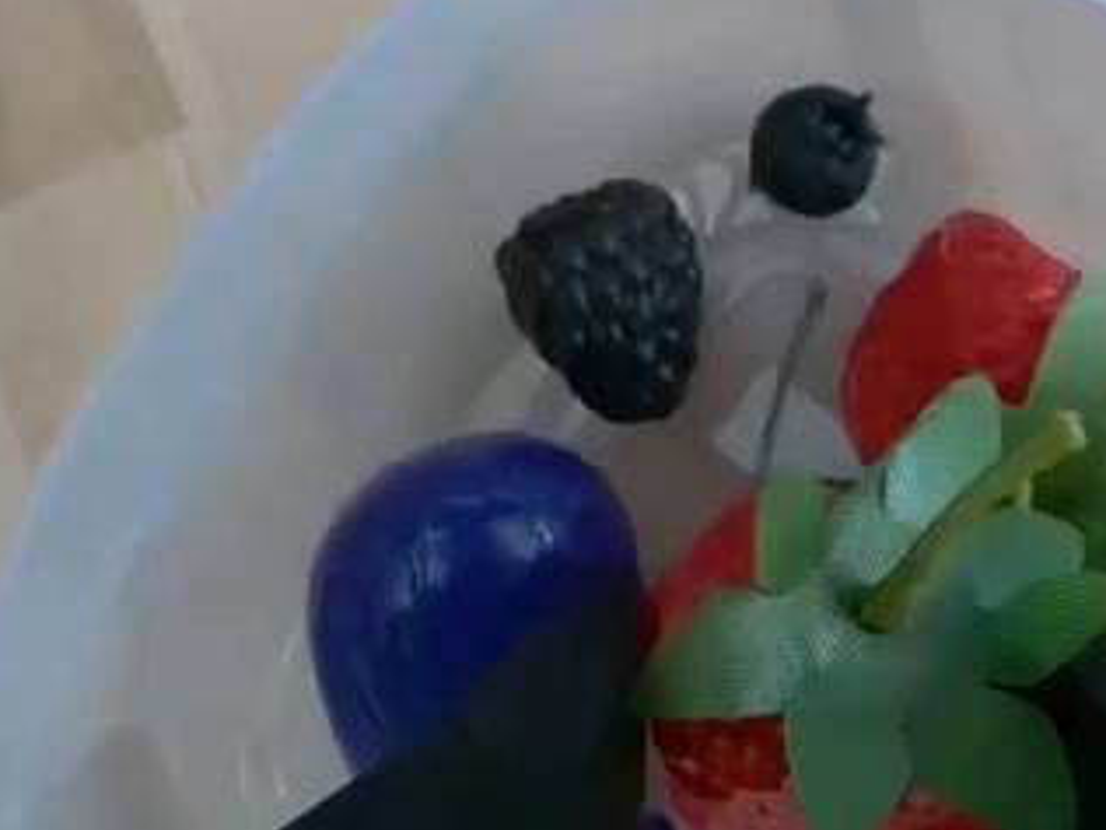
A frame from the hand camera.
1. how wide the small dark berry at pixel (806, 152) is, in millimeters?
Maybe 15 millimeters.
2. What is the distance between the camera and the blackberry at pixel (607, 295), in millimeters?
Roughly 124 millimeters.
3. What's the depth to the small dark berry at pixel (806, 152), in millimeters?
133 millimeters.
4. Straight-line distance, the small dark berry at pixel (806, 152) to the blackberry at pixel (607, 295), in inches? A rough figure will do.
My estimate is 1 inch.
